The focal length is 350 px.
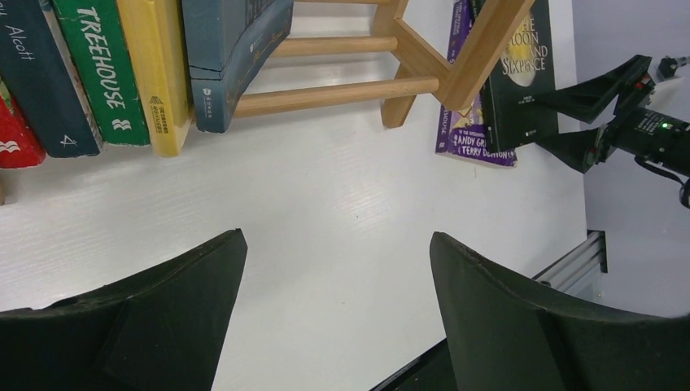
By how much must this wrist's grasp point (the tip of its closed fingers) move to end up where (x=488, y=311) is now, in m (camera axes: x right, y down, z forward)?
(0.039, 0.011, -0.062)

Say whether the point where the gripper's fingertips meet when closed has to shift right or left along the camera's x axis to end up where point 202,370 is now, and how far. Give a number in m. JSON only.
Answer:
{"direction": "left", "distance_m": 0.040}

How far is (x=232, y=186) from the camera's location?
12.70 inches

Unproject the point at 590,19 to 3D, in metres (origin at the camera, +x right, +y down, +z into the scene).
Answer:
(0.418, -0.313, 0.606)

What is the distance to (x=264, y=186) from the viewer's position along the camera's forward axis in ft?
1.109

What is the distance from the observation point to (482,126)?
1.521 ft

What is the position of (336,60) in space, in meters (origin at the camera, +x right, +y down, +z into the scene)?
(-0.014, -0.146, 0.370)

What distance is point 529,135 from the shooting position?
487 mm

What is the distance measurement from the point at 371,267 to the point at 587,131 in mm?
392

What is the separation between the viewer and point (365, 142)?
1.299ft

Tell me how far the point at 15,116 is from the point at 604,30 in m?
0.773

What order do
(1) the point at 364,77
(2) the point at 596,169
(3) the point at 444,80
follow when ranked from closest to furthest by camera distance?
(3) the point at 444,80 → (1) the point at 364,77 → (2) the point at 596,169

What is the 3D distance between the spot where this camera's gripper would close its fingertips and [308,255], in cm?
22.7

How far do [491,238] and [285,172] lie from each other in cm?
34.2

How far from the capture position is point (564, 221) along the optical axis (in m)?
0.639

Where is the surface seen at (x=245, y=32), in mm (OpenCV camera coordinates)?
(-63, -101, 211)

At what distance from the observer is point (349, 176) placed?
388 mm

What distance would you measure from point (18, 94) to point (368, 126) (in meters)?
0.301

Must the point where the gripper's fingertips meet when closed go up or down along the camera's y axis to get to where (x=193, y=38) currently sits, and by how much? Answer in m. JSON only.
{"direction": "up", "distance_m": 0.090}

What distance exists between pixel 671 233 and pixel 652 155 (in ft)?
0.983

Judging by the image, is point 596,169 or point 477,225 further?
point 596,169

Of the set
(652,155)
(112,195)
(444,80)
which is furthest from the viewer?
(652,155)

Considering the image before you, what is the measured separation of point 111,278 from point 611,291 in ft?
2.892

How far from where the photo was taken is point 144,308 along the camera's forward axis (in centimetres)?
7.7

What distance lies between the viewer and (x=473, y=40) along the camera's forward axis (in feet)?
0.923

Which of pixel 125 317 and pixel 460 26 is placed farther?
pixel 460 26

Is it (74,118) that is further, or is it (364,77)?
(364,77)
